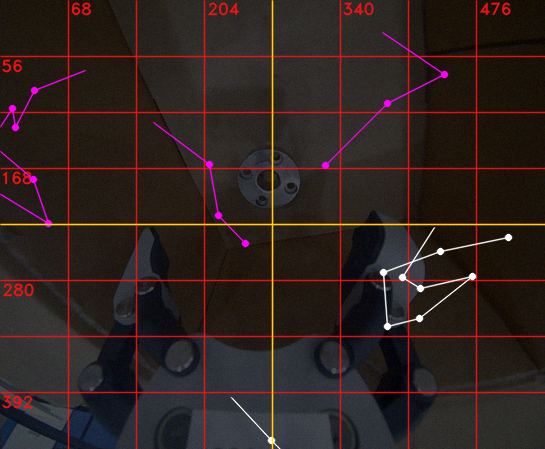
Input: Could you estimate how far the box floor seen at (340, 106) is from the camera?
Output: approximately 0.16 m
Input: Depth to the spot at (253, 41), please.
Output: approximately 0.15 m
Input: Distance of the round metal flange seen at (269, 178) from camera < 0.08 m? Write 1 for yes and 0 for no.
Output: 0
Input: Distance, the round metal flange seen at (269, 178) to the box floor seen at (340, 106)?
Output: approximately 0.08 m
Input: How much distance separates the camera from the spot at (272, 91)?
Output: approximately 0.16 m
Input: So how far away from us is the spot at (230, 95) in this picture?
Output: approximately 0.17 m
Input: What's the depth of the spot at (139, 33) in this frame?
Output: approximately 0.15 m
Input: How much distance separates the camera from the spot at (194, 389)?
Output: approximately 0.05 m
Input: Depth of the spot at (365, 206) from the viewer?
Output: approximately 0.21 m
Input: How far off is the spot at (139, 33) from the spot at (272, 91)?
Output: approximately 0.11 m
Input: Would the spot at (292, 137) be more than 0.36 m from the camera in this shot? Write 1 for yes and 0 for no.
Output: 0
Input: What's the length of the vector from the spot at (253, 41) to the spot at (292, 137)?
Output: approximately 0.08 m
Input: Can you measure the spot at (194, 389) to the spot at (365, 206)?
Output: approximately 0.21 m
